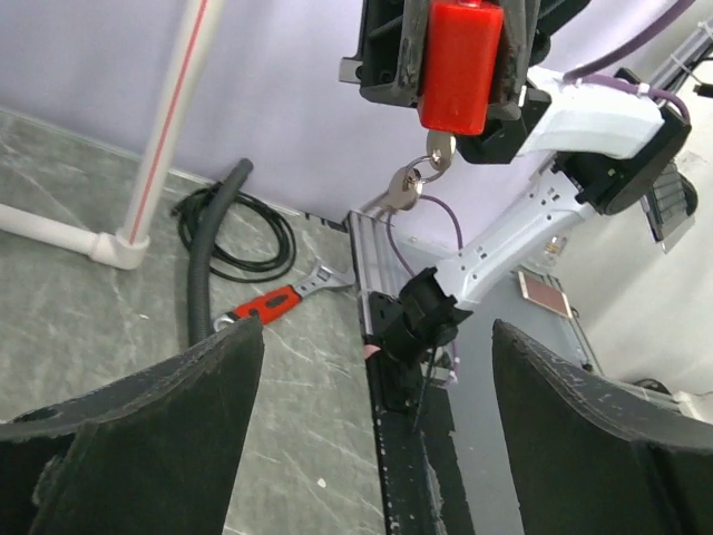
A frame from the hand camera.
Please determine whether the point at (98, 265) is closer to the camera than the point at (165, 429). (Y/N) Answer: N
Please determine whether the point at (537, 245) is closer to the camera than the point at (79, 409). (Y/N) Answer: N
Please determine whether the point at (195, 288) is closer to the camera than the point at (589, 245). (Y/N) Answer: Y
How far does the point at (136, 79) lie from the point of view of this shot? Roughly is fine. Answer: ~68 cm
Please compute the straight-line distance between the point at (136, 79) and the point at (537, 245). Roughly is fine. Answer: ~57 cm
